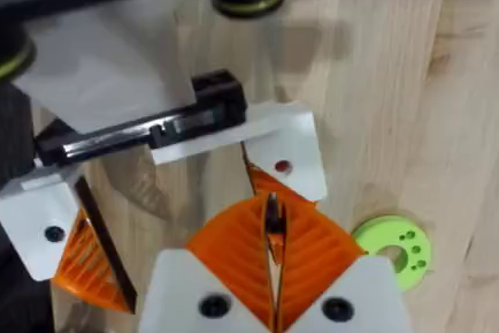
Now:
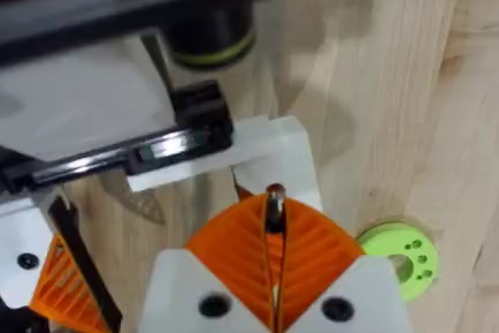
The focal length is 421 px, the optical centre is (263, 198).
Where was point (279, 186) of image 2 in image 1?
[286, 167]
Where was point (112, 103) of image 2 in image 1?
[150, 71]
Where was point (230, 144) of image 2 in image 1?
[244, 120]
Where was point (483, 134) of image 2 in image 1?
[470, 129]
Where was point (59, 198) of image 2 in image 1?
[82, 177]
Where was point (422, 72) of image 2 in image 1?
[412, 71]
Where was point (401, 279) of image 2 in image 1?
[397, 270]
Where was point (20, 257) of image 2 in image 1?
[47, 230]
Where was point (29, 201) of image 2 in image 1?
[57, 176]
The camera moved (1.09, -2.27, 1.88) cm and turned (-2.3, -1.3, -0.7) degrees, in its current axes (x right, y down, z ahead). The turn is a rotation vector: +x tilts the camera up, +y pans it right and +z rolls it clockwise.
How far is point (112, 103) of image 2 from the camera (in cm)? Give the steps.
Match in image 1: (150, 71)
Lens distortion: small
Without the rotation = (150, 71) rotated by (2.3, 1.3, 0.7) degrees = (160, 52)
Parallax in y = 52 − 103 = -51 px
Pixels from centre = 52 − 198 = -146 px
Depth = (focal length × move down − pixels from centre × move ahead) ÷ parallax = (421 × (-2.27) − (-146) × 1.88) ÷ (-51) = (-955.67 − (-274.48)) ÷ (-51) = -681.19 ÷ (-51) = 13.4 cm
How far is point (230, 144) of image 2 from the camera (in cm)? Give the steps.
Match in image 1: (244, 120)
Lens distortion: small
Without the rotation = (244, 120) rotated by (2.3, 1.3, 0.7) degrees = (255, 102)
Parallax in y = 102 − 144 = -42 px
Pixels from centre = 102 − 198 = -96 px
Depth = (focal length × move down − pixels from centre × move ahead) ÷ parallax = (421 × (-2.27) − (-96) × 1.88) ÷ (-42) = (-955.67 − (-180.48)) ÷ (-42) = -775.19 ÷ (-42) = 18.5 cm
